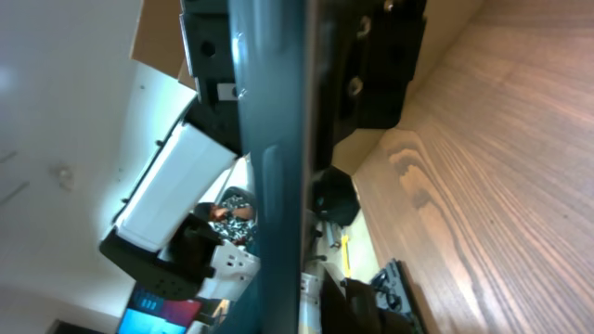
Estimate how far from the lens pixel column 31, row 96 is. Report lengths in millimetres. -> 2981 millimetres
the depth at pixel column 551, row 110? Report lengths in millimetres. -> 440 millimetres
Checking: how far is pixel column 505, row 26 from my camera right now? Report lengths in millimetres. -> 607 millimetres
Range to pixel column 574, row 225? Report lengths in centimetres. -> 35.4 centimetres
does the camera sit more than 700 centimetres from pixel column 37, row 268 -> no
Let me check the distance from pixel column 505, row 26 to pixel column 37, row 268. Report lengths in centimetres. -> 514.5 centimetres
